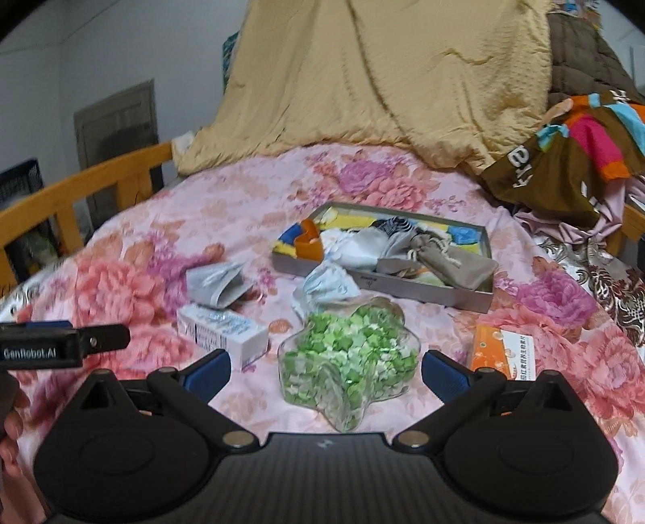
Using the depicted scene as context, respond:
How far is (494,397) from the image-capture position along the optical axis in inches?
2.80

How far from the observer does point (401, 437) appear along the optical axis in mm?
56

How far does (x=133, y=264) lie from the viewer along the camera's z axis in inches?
14.56

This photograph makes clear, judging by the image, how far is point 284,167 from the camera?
0.742 m

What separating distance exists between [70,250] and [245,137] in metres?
0.656

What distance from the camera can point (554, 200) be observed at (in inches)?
17.55

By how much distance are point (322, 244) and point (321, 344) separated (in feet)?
0.824

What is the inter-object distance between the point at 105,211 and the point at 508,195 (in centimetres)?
245.4

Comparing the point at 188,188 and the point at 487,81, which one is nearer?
the point at 188,188

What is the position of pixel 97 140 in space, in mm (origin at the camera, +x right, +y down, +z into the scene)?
(-1576, -959, 1443)

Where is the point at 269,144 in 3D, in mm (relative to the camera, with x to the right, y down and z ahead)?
(-169, -404, 817)

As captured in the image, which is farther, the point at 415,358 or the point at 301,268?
the point at 301,268

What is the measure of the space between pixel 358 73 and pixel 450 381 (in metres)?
1.025

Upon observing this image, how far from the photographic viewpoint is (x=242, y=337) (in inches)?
12.19

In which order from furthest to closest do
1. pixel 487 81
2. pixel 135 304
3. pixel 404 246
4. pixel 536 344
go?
1. pixel 487 81
2. pixel 404 246
3. pixel 135 304
4. pixel 536 344

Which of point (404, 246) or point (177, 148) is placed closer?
point (404, 246)

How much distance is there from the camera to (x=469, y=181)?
0.678m

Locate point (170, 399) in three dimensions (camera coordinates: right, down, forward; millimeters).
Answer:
(-42, 32, 68)

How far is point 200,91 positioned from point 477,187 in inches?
52.85

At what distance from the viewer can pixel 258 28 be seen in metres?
0.910

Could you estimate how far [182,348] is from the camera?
1.014ft

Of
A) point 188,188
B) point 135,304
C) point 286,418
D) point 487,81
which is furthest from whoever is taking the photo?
point 487,81

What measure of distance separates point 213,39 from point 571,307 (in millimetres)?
1661
